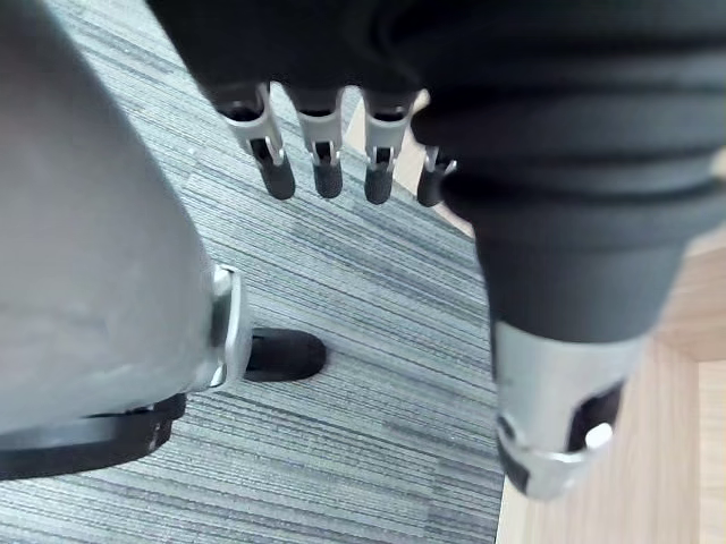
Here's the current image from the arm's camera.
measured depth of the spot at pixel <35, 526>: 33.2 cm
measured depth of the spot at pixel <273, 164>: 13.8 cm
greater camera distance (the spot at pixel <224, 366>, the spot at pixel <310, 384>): The spot at pixel <310, 384>
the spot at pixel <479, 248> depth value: 5.4 cm
